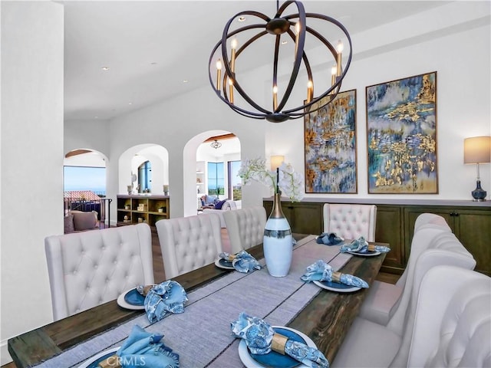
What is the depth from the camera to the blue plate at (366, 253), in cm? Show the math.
Edges: (348, 253), (380, 252)
Physical size parallel to the image plane ≈ 22.9 cm
Apparent size = √((380 − 348)² + (253 − 252)²) = 32 px
Focal length ≈ 270 px
Distance from the camera = focal length × physical size / apparent size = 270 × 22.9 / 32 = 193.2 cm
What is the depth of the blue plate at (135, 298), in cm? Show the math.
Edges: (124, 297), (145, 297)
Physical size parallel to the image plane ≈ 8.8 cm
Apparent size = 145 − 124 = 21 px
Distance from the camera = focal length × physical size / apparent size = 270 × 8.8 / 21 = 113.1 cm
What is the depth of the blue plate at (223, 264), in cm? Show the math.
Edges: (214, 262), (234, 268)
Physical size parallel to the image plane ≈ 12.3 cm
Apparent size = √((234 − 214)² + (268 − 262)²) = 21 px
Distance from the camera = focal length × physical size / apparent size = 270 × 12.3 / 21 = 158.1 cm
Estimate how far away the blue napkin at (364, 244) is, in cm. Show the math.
Edges: (340, 248), (390, 249)
Physical size parallel to the image plane ≈ 35.4 cm
Apparent size = √((390 − 340)² + (249 − 248)²) = 50 px
Distance from the camera = focal length × physical size / apparent size = 270 × 35.4 / 50 = 191.2 cm
